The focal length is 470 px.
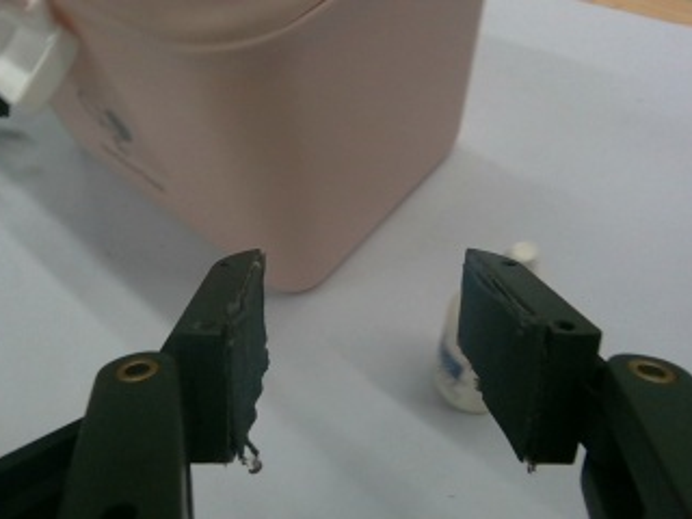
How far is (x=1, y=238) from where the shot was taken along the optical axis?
0.26 meters

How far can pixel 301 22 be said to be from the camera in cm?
12.3

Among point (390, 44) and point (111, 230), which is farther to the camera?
point (111, 230)

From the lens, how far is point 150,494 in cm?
4.6

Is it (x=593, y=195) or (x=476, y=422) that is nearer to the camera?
(x=476, y=422)

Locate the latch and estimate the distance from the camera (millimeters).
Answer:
[22,52], 164 millimeters

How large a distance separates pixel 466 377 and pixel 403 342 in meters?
0.04

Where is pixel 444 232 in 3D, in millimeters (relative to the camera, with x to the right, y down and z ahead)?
(49, -14, 237)

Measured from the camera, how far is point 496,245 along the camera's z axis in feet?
0.76

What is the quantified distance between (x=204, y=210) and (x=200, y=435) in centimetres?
14.8

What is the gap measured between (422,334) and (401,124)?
0.09 metres

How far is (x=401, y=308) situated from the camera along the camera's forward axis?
21.4 centimetres

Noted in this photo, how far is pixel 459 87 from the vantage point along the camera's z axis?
227mm

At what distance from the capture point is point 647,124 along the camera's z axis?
0.28 meters

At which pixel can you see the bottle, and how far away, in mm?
[450,368], 168 mm

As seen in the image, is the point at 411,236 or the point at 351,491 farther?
the point at 411,236

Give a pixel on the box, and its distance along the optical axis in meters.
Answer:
(299,117), 0.146 meters

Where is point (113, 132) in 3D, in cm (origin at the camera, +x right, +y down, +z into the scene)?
(-10.8, -5.9, 21.2)

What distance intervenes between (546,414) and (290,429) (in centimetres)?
13.0

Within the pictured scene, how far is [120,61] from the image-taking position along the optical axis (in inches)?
5.91
